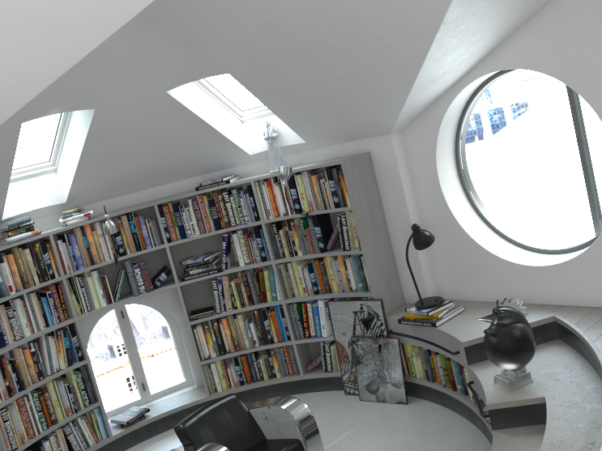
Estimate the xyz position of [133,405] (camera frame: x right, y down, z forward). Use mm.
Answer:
(-1607, 1722, 6935)

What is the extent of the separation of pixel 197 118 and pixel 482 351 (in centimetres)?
289

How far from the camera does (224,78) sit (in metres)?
19.8

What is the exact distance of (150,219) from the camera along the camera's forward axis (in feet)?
22.2

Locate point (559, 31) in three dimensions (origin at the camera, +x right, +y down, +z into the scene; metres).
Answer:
(1.70, -1.27, 4.68)

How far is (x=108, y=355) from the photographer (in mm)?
31596

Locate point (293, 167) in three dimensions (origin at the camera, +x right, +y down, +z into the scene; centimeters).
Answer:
(-7, -53, 646)

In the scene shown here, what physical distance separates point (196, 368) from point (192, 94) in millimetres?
2741

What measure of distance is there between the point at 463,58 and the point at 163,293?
3.62 m

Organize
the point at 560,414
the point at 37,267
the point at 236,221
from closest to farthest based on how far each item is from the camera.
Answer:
the point at 560,414 < the point at 37,267 < the point at 236,221

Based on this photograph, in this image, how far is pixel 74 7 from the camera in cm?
219

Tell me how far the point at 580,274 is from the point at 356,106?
2027mm

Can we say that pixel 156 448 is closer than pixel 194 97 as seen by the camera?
No

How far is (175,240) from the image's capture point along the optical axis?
6537 millimetres

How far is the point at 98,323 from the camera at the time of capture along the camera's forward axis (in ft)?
103

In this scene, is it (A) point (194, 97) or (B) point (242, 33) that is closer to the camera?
(B) point (242, 33)

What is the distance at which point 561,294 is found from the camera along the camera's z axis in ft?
17.2

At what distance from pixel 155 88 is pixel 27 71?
3.13m

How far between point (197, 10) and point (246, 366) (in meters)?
3.55

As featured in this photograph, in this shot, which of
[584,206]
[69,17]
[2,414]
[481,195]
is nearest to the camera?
[69,17]

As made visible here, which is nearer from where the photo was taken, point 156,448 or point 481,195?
point 156,448

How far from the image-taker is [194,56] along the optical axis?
5.08 meters

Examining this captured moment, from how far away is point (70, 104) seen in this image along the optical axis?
5.26 meters
